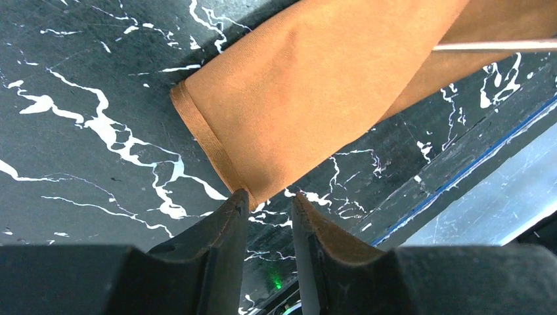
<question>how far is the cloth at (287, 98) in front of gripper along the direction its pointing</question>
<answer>Around 3.5 centimetres</answer>
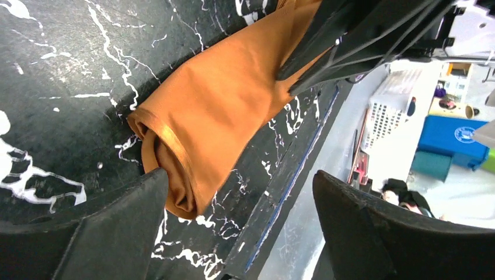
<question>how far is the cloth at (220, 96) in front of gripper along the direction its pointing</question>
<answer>Around 6.0 centimetres</answer>
